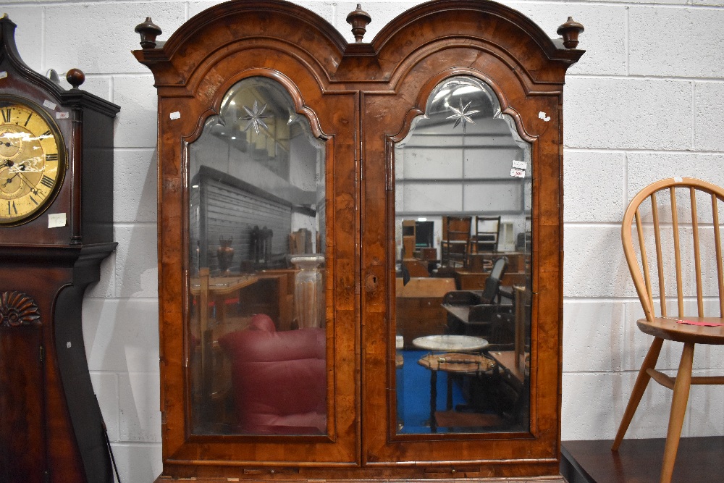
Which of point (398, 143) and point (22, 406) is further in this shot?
point (22, 406)

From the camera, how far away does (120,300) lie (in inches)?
77.7

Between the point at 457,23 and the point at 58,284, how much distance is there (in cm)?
161

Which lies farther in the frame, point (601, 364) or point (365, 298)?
point (601, 364)

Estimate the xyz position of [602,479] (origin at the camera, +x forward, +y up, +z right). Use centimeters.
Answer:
(161, -82, 83)

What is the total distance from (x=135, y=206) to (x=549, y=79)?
5.38 ft

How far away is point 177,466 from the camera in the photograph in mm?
1438

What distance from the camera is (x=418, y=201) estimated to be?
4.70 ft

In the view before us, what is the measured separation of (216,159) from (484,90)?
2.76 feet

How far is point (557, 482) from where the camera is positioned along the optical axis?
55.8 inches

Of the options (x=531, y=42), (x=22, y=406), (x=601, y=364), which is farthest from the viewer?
(x=601, y=364)

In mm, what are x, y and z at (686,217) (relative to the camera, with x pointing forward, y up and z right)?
(1987, 101, 1377)

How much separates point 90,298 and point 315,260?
45.8 inches

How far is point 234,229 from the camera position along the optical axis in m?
1.43

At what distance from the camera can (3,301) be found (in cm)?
165

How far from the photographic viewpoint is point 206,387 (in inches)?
57.0

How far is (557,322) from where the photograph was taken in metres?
1.42

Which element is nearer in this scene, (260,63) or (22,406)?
(260,63)

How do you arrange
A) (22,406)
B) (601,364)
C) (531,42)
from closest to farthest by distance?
1. (531,42)
2. (22,406)
3. (601,364)

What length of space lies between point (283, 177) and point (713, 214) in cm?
160

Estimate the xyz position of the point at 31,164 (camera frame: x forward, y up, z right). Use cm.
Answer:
(170, 28, -120)

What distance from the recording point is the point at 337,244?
1408 millimetres

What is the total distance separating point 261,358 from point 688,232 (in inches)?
71.6
